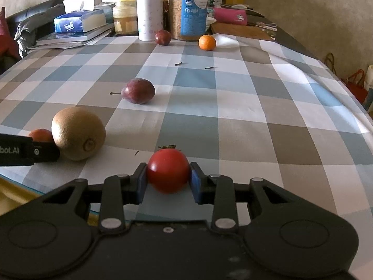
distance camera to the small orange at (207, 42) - 39.4cm
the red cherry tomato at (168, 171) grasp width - 3.1cm
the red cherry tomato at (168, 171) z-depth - 12.5cm
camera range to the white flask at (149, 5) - 40.3cm
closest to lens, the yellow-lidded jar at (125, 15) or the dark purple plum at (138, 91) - the dark purple plum
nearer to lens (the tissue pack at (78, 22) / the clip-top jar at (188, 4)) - the clip-top jar
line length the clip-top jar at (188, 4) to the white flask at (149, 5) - 9.1cm
